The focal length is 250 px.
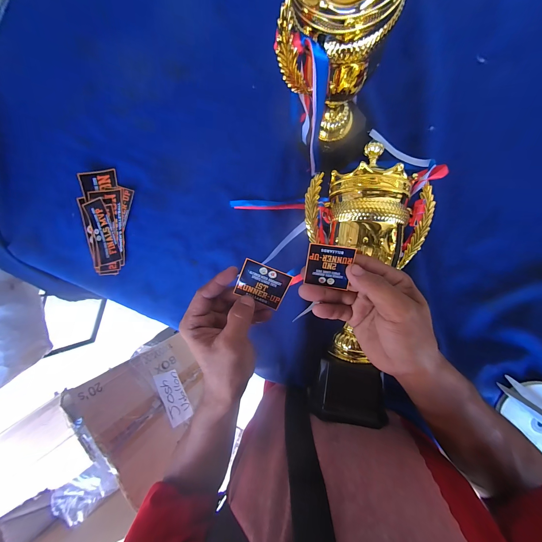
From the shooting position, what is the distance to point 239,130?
425mm

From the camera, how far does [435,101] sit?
35.9 cm

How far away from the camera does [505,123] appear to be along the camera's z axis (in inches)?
13.68

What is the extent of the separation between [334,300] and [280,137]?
29.9 cm

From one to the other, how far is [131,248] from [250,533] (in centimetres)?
43.3

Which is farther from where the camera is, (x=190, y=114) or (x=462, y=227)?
(x=190, y=114)

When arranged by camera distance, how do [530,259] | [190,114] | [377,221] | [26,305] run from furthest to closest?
1. [26,305]
2. [190,114]
3. [530,259]
4. [377,221]

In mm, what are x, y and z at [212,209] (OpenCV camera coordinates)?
(-102, -106, 429)

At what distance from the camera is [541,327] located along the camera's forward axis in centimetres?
34.8

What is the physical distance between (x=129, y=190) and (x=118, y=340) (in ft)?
2.743

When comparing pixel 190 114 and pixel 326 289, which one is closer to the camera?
pixel 326 289

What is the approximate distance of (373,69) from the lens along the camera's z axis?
1.227 feet

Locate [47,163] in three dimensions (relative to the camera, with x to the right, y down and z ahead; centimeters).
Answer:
(-43.5, -20.9, 48.1)

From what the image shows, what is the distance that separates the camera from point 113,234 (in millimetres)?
457

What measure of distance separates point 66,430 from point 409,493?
18.76 inches

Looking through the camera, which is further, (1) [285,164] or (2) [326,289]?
(1) [285,164]

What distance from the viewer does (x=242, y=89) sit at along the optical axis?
0.417 meters

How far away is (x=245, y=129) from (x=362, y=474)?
1.622 feet

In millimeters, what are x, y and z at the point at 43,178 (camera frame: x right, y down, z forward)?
(-442, -180, 481)

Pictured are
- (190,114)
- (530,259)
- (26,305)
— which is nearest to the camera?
(530,259)

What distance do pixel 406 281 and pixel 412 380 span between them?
9.6 cm

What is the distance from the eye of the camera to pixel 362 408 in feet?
1.018

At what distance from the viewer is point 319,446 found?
0.895ft
